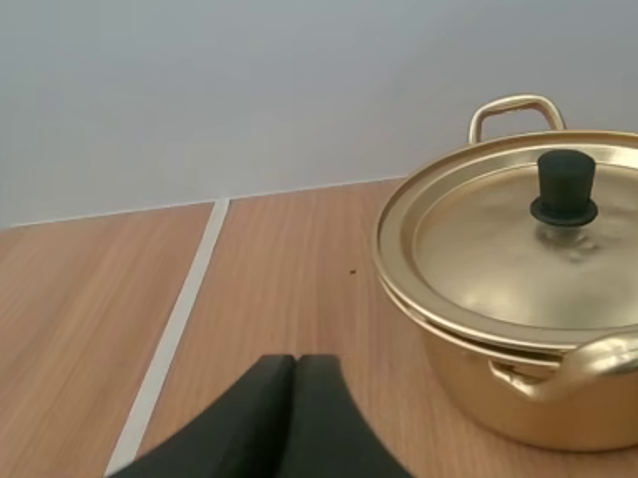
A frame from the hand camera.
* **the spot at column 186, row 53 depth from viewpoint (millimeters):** 451
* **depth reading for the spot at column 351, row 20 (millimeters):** 428
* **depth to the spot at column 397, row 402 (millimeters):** 298
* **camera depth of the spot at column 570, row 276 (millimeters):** 235
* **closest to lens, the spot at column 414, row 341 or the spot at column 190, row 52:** spot at column 414, row 341
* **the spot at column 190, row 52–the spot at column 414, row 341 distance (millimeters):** 257
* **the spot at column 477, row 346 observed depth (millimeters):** 222
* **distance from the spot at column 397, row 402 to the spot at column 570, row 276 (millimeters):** 105
